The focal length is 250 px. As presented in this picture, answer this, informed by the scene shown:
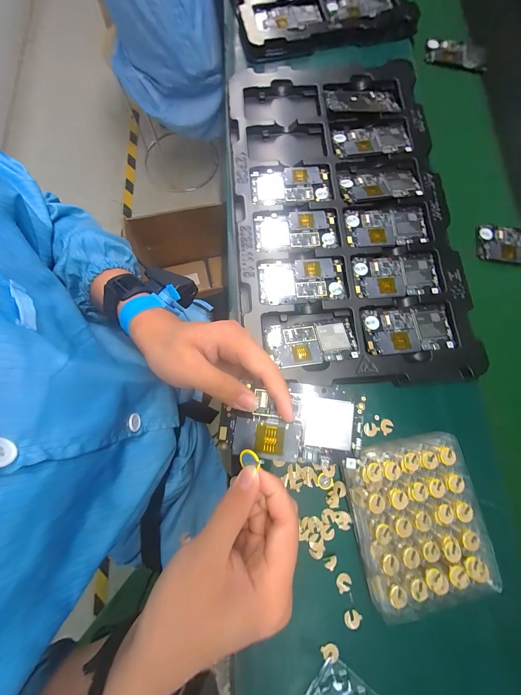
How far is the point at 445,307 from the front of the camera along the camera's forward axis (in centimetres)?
35.9

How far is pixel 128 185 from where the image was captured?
3.857ft

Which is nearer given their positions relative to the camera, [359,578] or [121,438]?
[121,438]

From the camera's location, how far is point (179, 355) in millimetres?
206

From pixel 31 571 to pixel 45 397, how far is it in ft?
0.412

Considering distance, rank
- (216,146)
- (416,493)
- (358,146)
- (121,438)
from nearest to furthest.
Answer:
(121,438), (416,493), (358,146), (216,146)

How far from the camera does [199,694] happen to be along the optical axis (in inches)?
7.01

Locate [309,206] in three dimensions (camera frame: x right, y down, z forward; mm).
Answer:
(78, -226, 394)

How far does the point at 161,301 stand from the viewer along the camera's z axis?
26.4 cm

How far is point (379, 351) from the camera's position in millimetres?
341

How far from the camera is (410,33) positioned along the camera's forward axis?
483mm

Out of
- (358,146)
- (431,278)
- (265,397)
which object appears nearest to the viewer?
(265,397)

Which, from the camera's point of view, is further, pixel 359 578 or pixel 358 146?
pixel 358 146

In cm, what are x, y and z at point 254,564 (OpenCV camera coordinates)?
(-0.4, 15.0, 17.0)

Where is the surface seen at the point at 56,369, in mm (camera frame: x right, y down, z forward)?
(-155, 17, 187)

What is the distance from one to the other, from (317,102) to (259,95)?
104 millimetres

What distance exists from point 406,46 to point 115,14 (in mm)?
867

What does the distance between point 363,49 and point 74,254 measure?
0.649 meters

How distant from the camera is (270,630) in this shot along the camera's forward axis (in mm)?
151

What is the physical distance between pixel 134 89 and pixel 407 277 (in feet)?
3.535

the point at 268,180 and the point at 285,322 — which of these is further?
the point at 268,180

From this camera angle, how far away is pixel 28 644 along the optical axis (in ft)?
0.592

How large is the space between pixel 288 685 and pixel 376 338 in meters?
0.425
